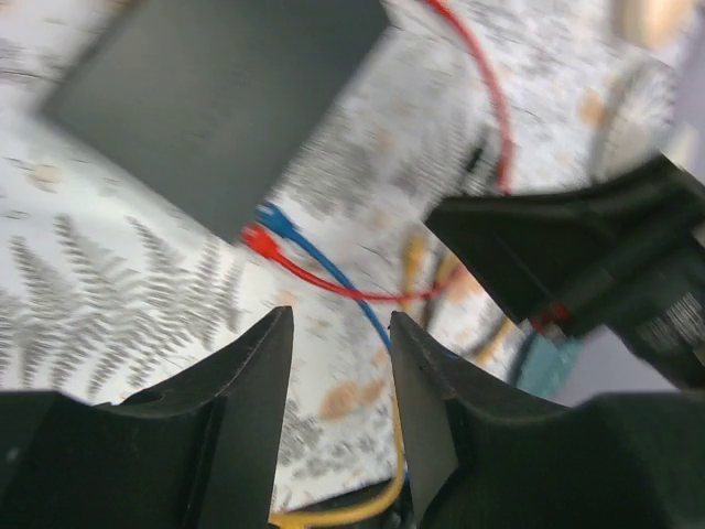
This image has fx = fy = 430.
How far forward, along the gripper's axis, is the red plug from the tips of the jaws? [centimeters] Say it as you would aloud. Eight centimetres.
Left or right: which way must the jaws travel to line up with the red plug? Left.
